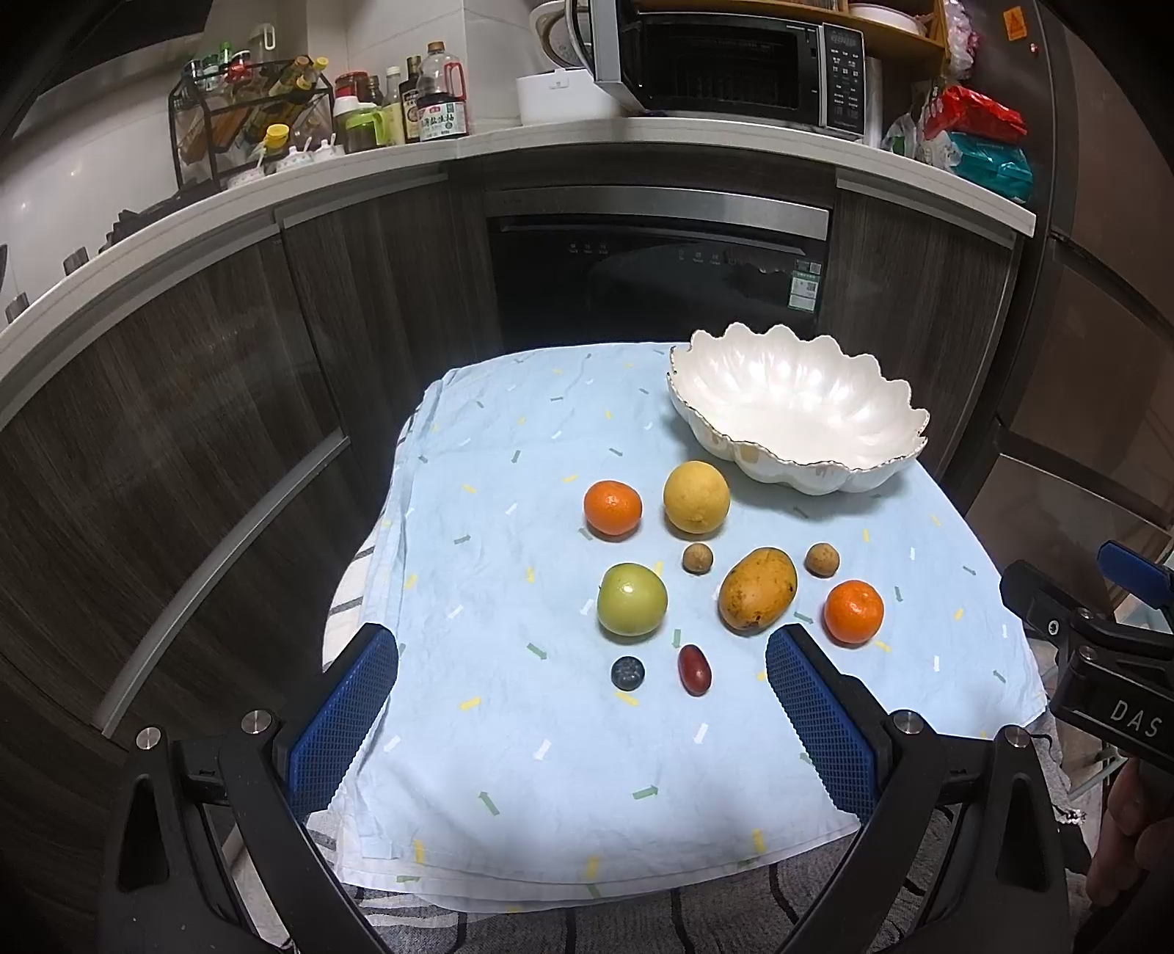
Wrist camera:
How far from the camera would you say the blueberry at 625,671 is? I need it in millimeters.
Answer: The blueberry at 625,671 sits about 266 mm away.
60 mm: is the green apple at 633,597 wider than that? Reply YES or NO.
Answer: NO
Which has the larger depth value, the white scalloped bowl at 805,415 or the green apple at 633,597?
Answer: It's the white scalloped bowl.
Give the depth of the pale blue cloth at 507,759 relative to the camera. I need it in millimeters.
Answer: 234 mm or so.
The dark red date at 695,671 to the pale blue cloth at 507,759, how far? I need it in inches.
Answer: Roughly 5.0 in.
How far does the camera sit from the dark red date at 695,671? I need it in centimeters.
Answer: Its depth is about 25.9 cm.
